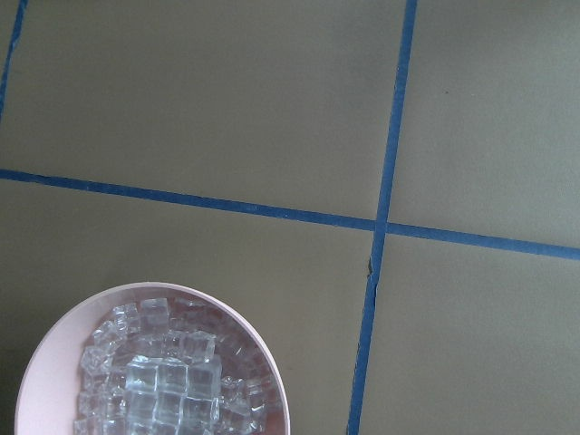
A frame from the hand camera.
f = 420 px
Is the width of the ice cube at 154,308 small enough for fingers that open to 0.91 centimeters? No
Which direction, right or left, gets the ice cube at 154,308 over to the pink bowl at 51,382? left
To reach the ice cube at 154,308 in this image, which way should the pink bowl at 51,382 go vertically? up
